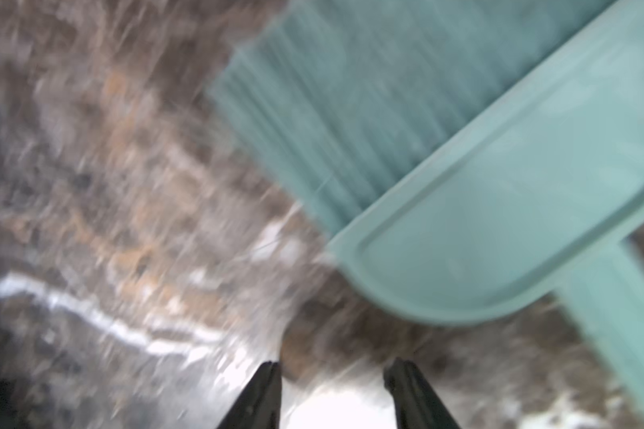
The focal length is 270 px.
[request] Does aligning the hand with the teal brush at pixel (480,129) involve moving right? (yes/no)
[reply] Yes.
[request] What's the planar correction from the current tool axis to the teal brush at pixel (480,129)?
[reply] Right 47 millimeters and up 73 millimeters.
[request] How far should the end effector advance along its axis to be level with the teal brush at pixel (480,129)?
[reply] 29 millimeters.
